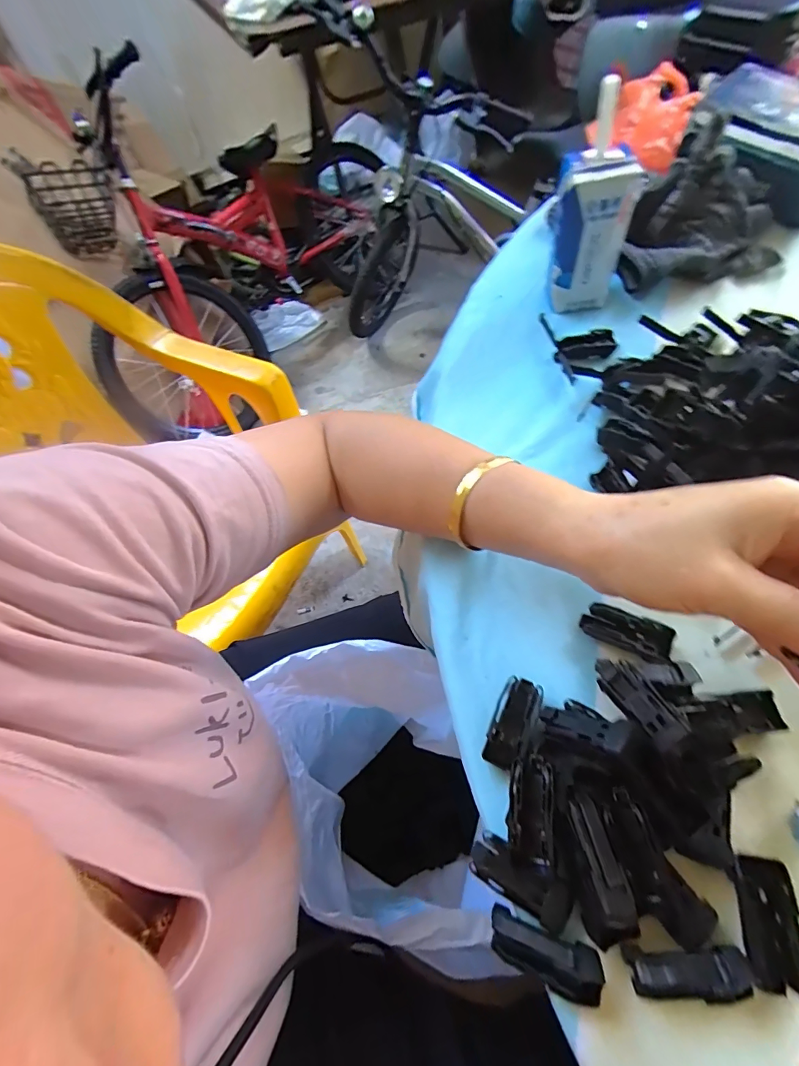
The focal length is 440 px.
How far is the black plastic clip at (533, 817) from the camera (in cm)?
20.4
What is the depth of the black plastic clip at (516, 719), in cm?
23.8
